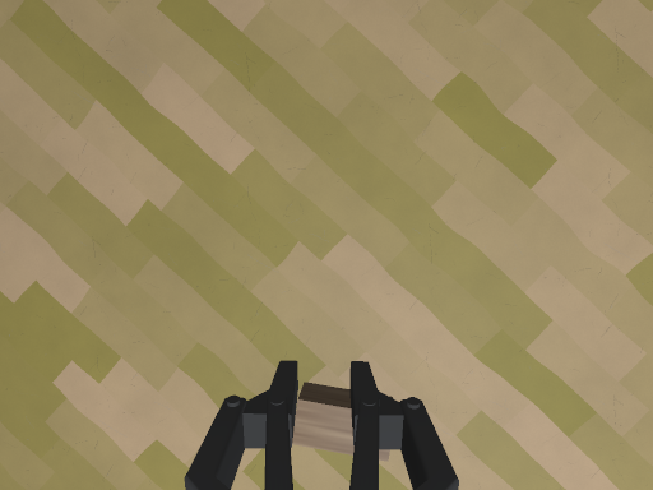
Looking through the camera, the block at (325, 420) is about 27.3 cm away.
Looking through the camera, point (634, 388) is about 28.4 cm away.
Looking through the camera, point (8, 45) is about 30.2 cm away.
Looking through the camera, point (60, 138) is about 30.3 cm away.
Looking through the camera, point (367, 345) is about 29.6 cm away.
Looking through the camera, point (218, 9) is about 28.8 cm away.
